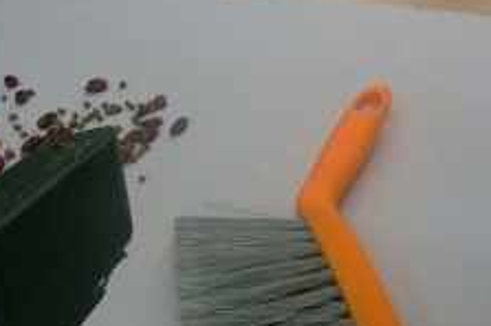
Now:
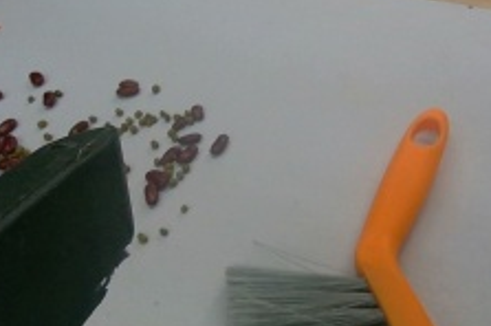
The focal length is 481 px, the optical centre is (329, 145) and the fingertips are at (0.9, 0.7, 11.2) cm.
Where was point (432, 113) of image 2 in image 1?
[376, 87]
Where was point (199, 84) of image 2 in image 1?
[163, 79]
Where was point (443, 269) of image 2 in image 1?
[383, 216]
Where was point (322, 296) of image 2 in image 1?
[263, 234]
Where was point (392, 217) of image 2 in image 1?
[334, 171]
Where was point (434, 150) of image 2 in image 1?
[376, 116]
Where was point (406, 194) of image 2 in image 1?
[348, 153]
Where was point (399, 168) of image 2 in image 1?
[343, 132]
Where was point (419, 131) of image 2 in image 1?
[363, 102]
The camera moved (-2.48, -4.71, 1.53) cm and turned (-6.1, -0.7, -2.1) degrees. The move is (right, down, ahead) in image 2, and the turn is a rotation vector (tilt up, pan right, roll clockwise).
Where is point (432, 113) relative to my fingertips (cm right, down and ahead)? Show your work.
Match in image 1: (376, 87)
Lens distortion: small
With the camera's turn undone = (376, 87) rotated by (6.1, 0.7, 2.1) degrees = (386, 36)
Parallax in y = 36 - 113 = -77 px
Pixels from centre = 36 - 145 = -109 px
Depth = (focal length * move down - pixels from centre * move ahead) / parallax = (481 * (-4.71) - (-109) * 1.53) / (-77) = (-2265.51 - (-166.77)) / (-77) = -2098.74 / (-77) = 27.3 cm
Right of the camera = (x - centre x) * depth / focal length = (432 - 329) * 27.3 / 481 = 5.8 cm
Down from the camera = (y - centre y) * depth / focal length = (113 - 145) * 27.3 / 481 = -1.8 cm
From the fingertips = (right, down, depth) - fingertips = (5.8, -1.8, 27.3) - (0.9, 0.7, 11.2) = (4.9, -2.5, 16.1) cm
Between the fingers? no
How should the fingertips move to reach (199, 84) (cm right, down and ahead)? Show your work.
Match in image 1: (163, 79)
Lens distortion: small
With the camera's turn undone = (163, 79) rotated by (6.1, 0.7, 2.1) degrees = (170, 20)
Parallax in y = 20 - 84 = -64 px
Pixels from centre = 20 - 145 = -125 px
Depth = (focal length * move down - pixels from centre * move ahead) / parallax = (481 * (-4.71) - (-125) * 1.53) / (-64) = (-2265.51 - (-191.25)) / (-64) = -2074.26 / (-64) = 32.4 cm
Right of the camera = (x - centre x) * depth / focal length = (199 - 329) * 32.4 / 481 = -8.8 cm
Down from the camera = (y - centre y) * depth / focal length = (84 - 145) * 32.4 / 481 = -4.1 cm
From the fingertips = (right, down, depth) - fingertips = (-8.8, -4.1, 32.4) - (0.9, 0.7, 11.2) = (-9.7, -4.8, 21.2) cm
Between the fingers? no
